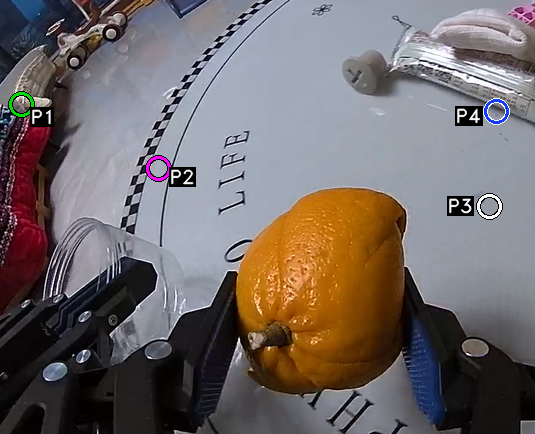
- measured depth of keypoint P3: 177 mm
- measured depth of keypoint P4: 201 mm
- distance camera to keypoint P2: 342 mm
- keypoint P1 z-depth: 1372 mm
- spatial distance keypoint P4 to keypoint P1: 1826 mm
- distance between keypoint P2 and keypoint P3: 287 mm
